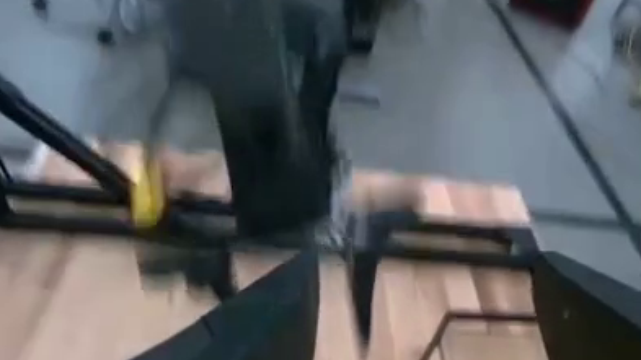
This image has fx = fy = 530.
Give me the depth of point (258, 305). I need it in centimeters. Digits only.
Answer:
8
nearer the camera? point (566, 90) or point (618, 329)
Answer:
point (618, 329)
Let me know the depth of point (118, 98). I need it in centimeters. Digits only.
Answer:
209
Tell me how far it is between point (118, 98) and point (8, 258). I need it in centimeters. Digits only.
Answer:
155
